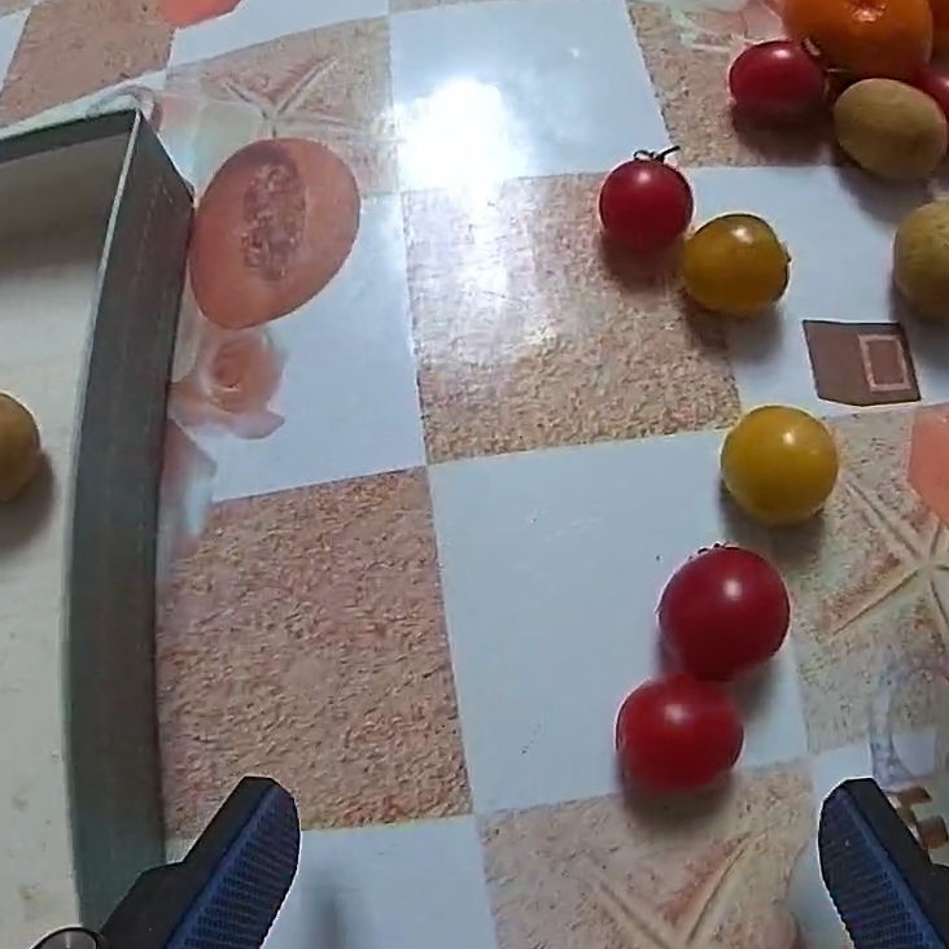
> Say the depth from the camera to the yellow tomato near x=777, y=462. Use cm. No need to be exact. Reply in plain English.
The distance between the lens and the yellow tomato near x=777, y=462 is 13 cm.
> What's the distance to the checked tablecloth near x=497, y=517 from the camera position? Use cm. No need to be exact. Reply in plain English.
The camera sees the checked tablecloth near x=497, y=517 at a depth of 15 cm.
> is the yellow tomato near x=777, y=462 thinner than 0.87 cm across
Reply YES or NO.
NO.
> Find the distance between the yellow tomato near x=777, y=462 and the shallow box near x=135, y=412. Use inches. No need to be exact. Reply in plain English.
The yellow tomato near x=777, y=462 and the shallow box near x=135, y=412 are 5 in apart.
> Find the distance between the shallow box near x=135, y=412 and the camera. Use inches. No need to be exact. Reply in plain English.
In camera coordinates, the shallow box near x=135, y=412 has a depth of 5 in.
